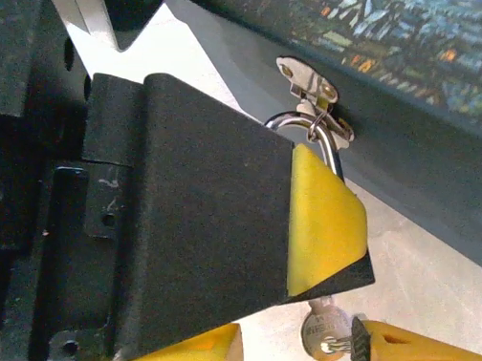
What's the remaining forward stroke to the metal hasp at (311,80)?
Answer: 3.6 centimeters.
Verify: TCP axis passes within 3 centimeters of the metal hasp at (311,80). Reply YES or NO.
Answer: NO.
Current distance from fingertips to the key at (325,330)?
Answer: 3.2 centimeters.
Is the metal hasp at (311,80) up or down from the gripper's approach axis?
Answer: Up.
